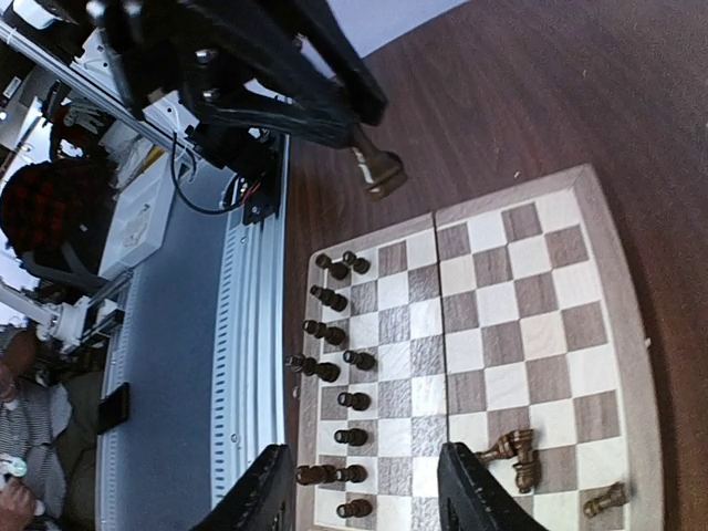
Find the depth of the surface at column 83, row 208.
109.8 centimetres

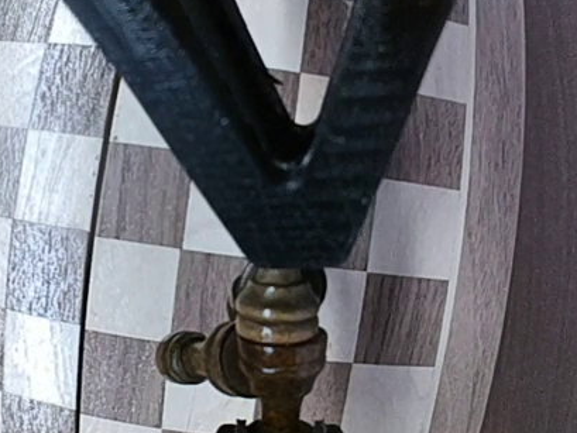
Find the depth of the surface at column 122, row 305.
14.4 centimetres

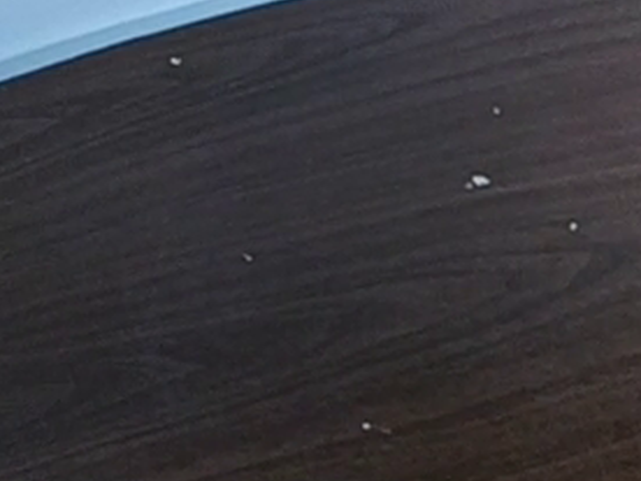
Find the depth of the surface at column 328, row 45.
47.4 centimetres

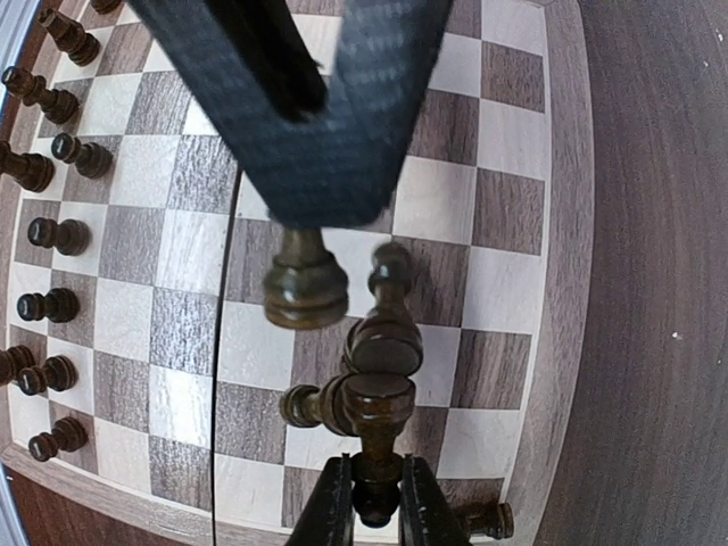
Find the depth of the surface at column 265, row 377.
13.4 centimetres

